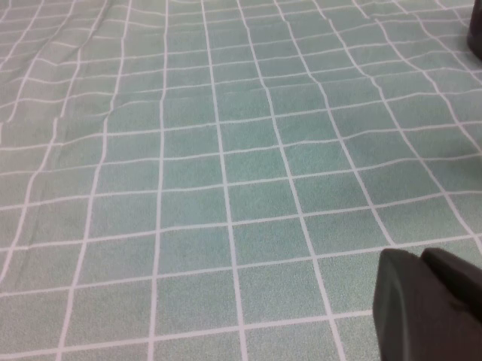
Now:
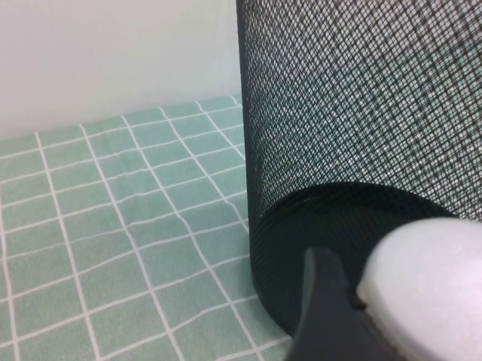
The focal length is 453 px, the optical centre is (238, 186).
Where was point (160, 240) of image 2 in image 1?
[397, 20]
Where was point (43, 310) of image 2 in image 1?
[316, 42]
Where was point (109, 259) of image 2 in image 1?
[359, 25]
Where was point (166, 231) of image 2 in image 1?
[401, 16]
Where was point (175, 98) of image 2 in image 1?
out of view
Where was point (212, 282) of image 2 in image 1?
[439, 41]
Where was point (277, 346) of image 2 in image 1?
out of view
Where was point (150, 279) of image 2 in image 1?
[390, 36]
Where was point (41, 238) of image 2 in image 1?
[308, 13]
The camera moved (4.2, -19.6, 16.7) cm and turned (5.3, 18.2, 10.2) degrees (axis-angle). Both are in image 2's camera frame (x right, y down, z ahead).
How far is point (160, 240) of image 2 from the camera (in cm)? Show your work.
In image 1: (397, 20)
Lens distortion: small
Corrected for the turn = (397, 20) rotated by (-5.3, -18.2, -10.2) degrees = (220, 62)
Shift in y = 62 - 240 = -178 px
Pixels from centre = 62 - 186 = -124 px
Depth = (focal length · move down - pixels from centre · move ahead) / shift = (453 · (-19.6) - (-124) · 16.7) / (-178) = (-8878.8 - (-2070.8)) / (-178) = -6808 / (-178) = 38.2 cm
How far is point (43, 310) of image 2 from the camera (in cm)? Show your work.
In image 1: (316, 42)
Lens distortion: small
Corrected for the turn = (316, 42) rotated by (-5.3, -18.2, -10.2) degrees = (149, 88)
Shift in y = 88 - 310 = -222 px
Pixels from centre = 88 - 186 = -98 px
Depth = (focal length · move down - pixels from centre · move ahead) / shift = (453 · (-19.6) - (-98) · 16.7) / (-222) = (-8878.8 - (-1636.6)) / (-222) = -7242.2 / (-222) = 32.6 cm
